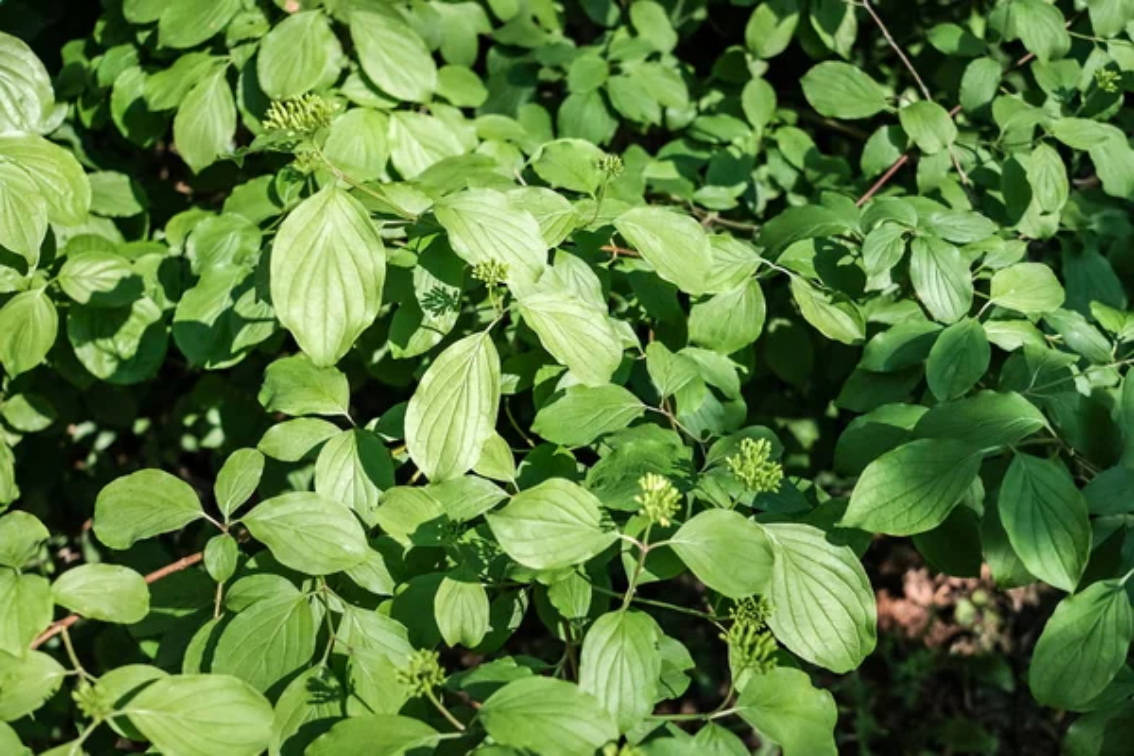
<question>What's the actual width across the green leaf near (327,274)? A rough figure will do. Use a full sentence.</question>
<answer>Measured across, the green leaf near (327,274) comes to 45mm.</answer>
<question>How wide is the green sprout near (751,635) where the fingers would close on it? A rough figure will do. Use a full sentence.</question>
<answer>Width-wise, the green sprout near (751,635) comes in at 21mm.</answer>
<question>Next: overall length of the green leaf near (327,274). A rough figure will do. Use a full sentence.</question>
<answer>Lengthwise, the green leaf near (327,274) comes in at around 74mm.</answer>
<question>How wide does the hand have to open to take the brown branch near (148,579)? A rough figure will do. Use a full sentence.</question>
<answer>Measured across, the brown branch near (148,579) comes to 3mm.</answer>
